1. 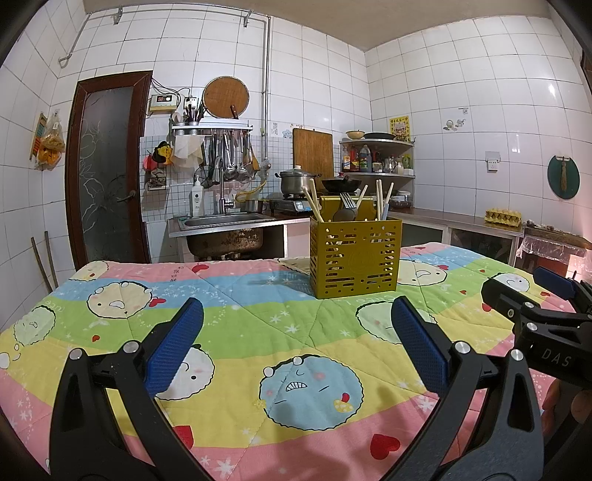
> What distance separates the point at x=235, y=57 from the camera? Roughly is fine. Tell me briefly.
Maybe 1.4 m.
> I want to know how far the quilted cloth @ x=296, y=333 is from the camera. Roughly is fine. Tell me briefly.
Roughly 0.3 m from the viewpoint.
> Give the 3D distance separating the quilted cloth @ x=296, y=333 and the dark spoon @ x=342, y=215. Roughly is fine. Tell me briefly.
Roughly 0.2 m in a straight line.
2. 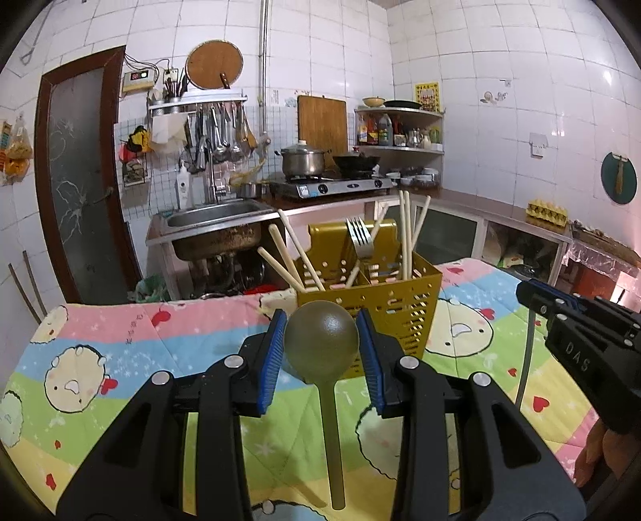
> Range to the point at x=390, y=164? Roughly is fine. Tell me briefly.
Around 2.1 m.
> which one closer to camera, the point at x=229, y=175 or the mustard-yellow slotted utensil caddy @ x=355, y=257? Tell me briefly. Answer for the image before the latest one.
Should be the mustard-yellow slotted utensil caddy @ x=355, y=257.
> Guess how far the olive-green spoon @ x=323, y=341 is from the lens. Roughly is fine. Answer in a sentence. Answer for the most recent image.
I'd say 0.1 m.
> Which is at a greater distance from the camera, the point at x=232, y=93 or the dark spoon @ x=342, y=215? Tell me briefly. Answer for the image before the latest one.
The point at x=232, y=93, by depth.
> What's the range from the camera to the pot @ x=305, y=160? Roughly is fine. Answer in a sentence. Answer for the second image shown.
I'd say 1.3 m.
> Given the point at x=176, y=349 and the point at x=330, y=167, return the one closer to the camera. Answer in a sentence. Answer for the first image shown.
That would be the point at x=176, y=349.
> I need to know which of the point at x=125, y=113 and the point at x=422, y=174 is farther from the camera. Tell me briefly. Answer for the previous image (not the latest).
Probably the point at x=422, y=174.
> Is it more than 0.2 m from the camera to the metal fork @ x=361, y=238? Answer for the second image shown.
Yes
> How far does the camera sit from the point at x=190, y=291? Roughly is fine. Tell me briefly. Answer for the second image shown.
About 1.5 m.
